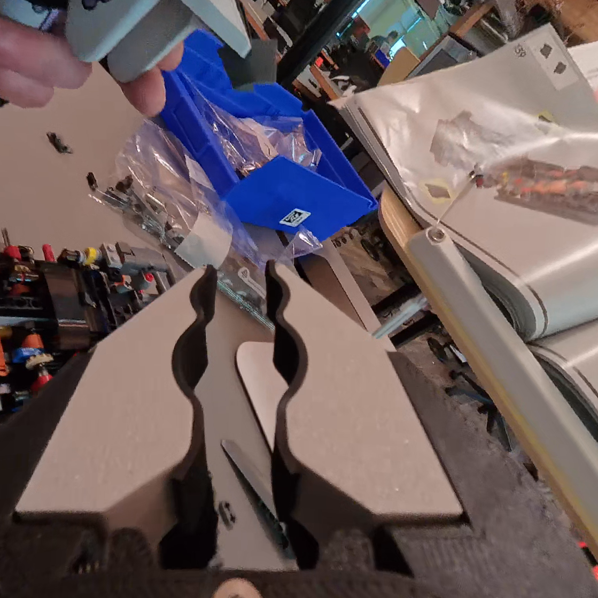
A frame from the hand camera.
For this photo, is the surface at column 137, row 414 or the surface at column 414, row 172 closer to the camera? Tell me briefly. It's the surface at column 137, row 414.
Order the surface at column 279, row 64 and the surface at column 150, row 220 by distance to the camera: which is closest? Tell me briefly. The surface at column 150, row 220 is closer to the camera.
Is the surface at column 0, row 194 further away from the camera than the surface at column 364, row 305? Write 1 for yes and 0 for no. 0
